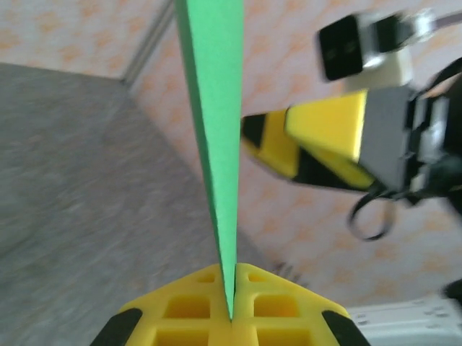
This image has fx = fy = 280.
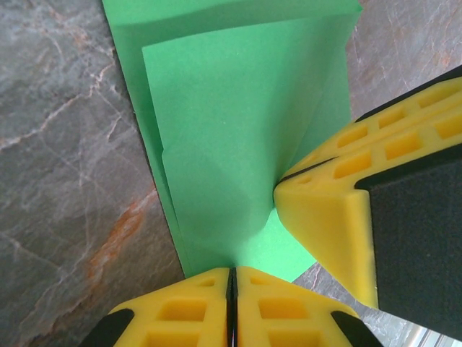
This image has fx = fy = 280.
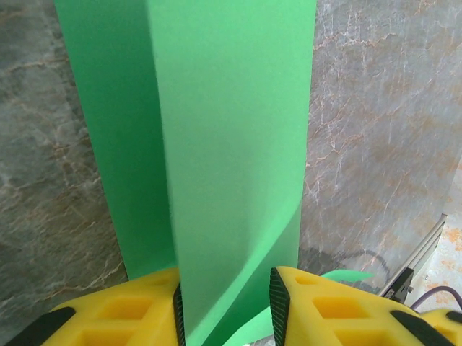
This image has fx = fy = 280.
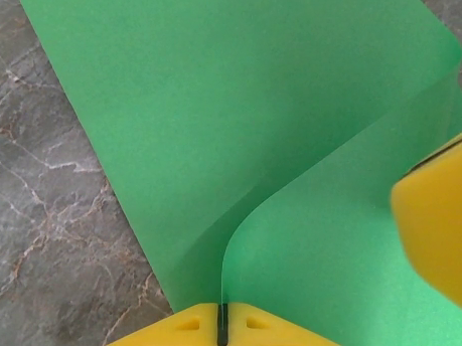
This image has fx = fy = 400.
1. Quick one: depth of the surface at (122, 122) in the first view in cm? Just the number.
71.6
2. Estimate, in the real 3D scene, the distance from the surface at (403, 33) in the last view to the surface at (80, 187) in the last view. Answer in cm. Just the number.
9.3
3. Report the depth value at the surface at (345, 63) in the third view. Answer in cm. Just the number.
14.4
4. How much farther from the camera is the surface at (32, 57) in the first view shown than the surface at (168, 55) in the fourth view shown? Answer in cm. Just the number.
53.9
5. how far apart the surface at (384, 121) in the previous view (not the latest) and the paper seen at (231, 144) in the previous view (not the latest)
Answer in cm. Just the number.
15.4
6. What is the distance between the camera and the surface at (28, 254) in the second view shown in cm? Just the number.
6.1
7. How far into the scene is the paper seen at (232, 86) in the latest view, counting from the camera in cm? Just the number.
9.9
